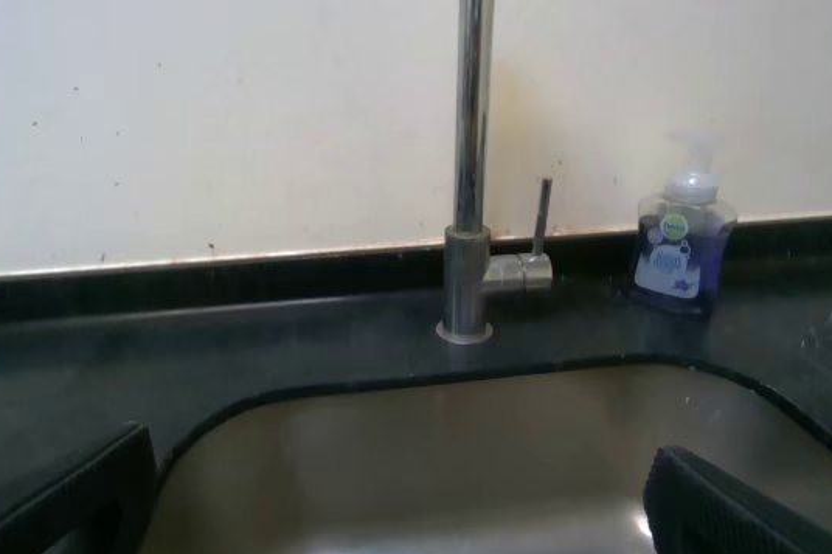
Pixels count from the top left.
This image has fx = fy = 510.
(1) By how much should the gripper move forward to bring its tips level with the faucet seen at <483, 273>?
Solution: Approximately 0.309 m.
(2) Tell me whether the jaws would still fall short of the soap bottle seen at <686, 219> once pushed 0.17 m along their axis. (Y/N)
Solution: Y.
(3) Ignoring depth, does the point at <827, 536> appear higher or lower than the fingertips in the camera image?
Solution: Lower.
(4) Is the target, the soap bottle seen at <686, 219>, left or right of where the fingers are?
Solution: Right.
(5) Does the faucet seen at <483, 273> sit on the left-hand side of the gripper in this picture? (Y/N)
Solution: N.
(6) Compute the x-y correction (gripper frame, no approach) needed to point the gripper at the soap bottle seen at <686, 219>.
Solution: Right by 0.249 m / down by 0.086 m.
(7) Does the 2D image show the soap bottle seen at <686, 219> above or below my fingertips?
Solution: Above.
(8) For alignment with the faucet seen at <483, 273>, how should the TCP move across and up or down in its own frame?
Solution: Right by 0.064 m / down by 0.117 m.
